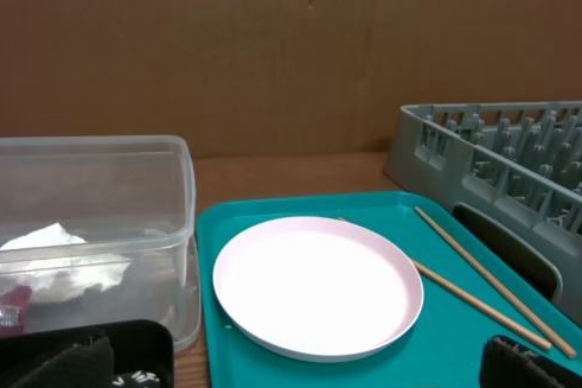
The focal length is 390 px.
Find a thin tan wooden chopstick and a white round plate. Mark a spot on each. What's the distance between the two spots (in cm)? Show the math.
Thin tan wooden chopstick: at (549, 332), depth ≈ 33.3 cm
White round plate: at (317, 282), depth ≈ 36.4 cm
Offset in the image plane ≈ 20.5 cm
Depth offset = 36.4 - 33.3 = 3.1 cm
Total distance = √(offset in the image plane² + depth offset²) = √(20.5² + 3.1²) = 20.7 cm
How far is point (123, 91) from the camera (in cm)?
52.3
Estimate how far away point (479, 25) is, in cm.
62.9
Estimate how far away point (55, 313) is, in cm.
23.5
